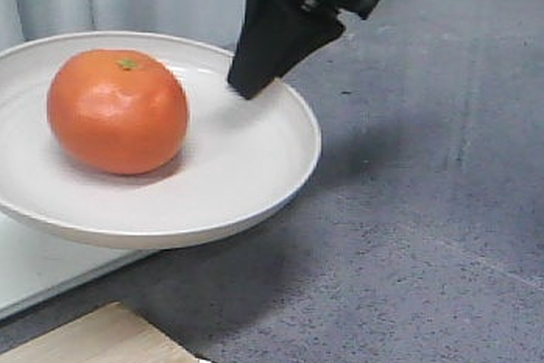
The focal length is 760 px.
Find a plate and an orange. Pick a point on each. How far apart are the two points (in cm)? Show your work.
Plate: pixel (250, 153), depth ≈ 47.2 cm
Orange: pixel (117, 106), depth ≈ 39.8 cm
Difference in the image plane ≈ 5.8 cm
Depth difference = 47.2 − 39.8 = 7.4 cm
Distance = √(difference in the image plane² + depth difference²) = √(5.8² + 7.4²) = 9.4 cm
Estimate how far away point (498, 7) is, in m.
1.07
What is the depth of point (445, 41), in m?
0.93
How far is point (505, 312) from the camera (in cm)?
48.2
